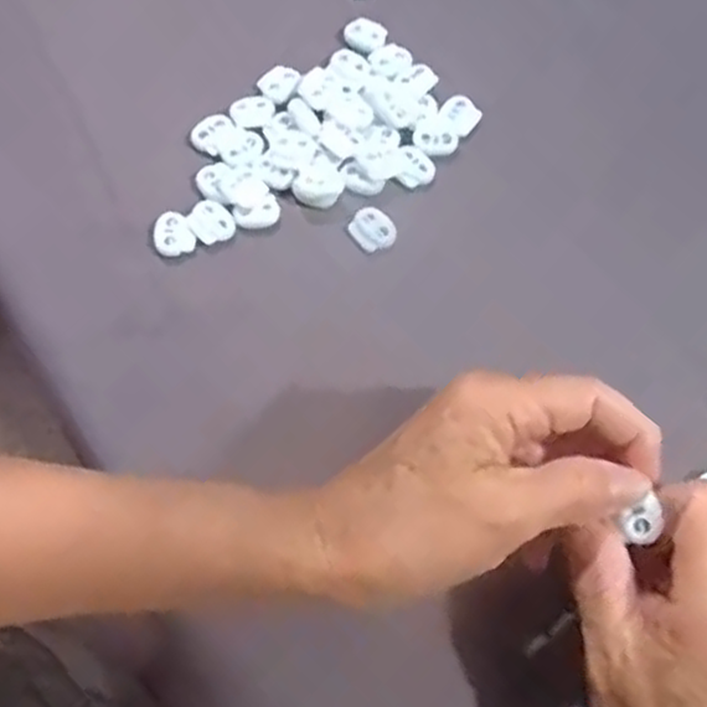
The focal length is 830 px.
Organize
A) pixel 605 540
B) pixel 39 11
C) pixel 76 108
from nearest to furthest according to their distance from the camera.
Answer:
1. pixel 605 540
2. pixel 39 11
3. pixel 76 108

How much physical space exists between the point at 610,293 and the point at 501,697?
291 mm

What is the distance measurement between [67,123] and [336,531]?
0.966m

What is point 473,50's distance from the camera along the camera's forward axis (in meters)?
0.498

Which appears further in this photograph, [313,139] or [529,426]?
[313,139]

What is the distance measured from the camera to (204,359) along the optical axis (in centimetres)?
47.2

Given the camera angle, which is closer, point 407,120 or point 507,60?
point 407,120

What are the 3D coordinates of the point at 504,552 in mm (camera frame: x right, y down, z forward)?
(49, 64, 265)

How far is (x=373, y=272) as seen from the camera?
1.609ft

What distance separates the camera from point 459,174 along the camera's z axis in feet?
1.618

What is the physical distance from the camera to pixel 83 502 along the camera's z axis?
276mm

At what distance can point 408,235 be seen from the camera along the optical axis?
49.4 cm

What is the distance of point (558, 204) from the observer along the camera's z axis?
51.9 centimetres

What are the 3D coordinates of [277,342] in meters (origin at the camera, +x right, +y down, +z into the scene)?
(-0.045, -0.006, 0.486)

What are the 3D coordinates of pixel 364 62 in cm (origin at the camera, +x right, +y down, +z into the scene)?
(0.6, -15.1, 43.4)

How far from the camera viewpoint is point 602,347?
530mm

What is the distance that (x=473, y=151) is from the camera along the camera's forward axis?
0.497 metres

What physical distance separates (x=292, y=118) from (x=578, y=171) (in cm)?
20.3

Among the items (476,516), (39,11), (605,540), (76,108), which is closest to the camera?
(476,516)

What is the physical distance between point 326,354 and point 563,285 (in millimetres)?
158

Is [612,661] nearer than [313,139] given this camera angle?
Yes

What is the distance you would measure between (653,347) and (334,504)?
336 millimetres

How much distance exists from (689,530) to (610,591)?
0.108 feet
